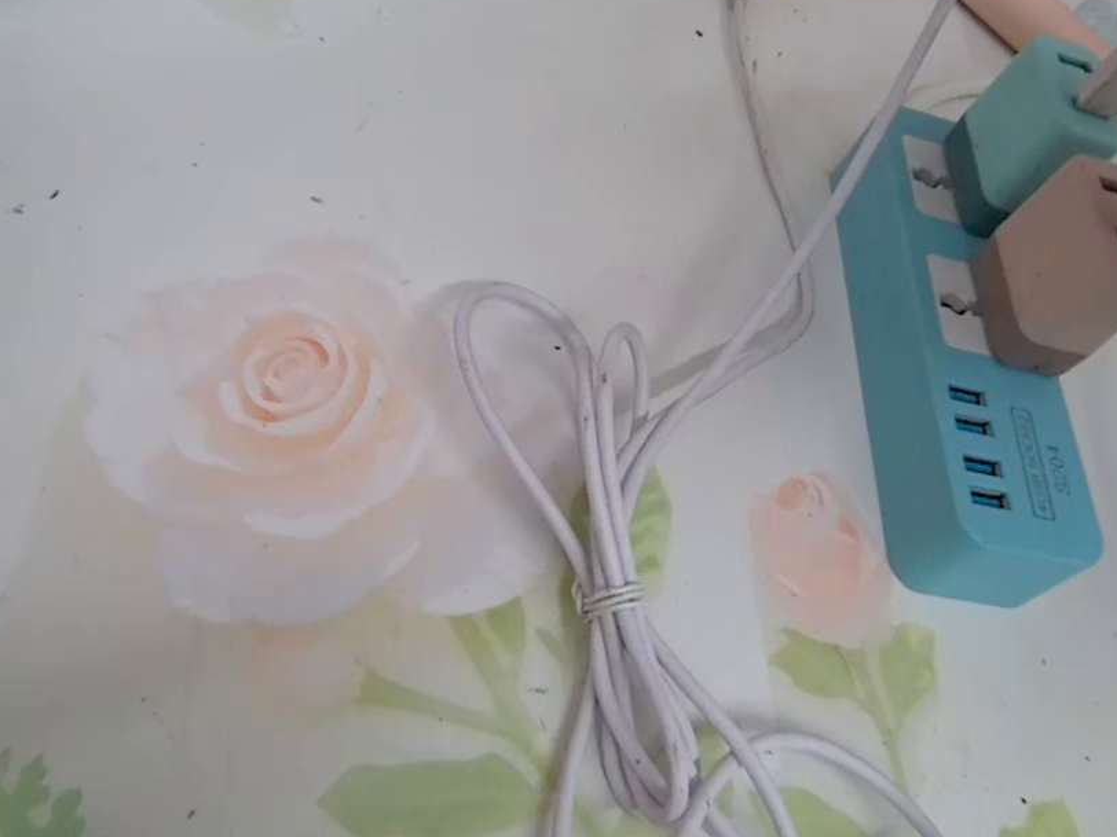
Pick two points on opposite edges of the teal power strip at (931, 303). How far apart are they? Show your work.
Real span ≈ 15.3 cm
Edge pixels: (888, 134), (1009, 605)
Span in pixels = √((1009 − 888)² + (605 − 134)²) = 486 px
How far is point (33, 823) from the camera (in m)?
0.18
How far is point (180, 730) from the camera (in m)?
0.20
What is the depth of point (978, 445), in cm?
26.6
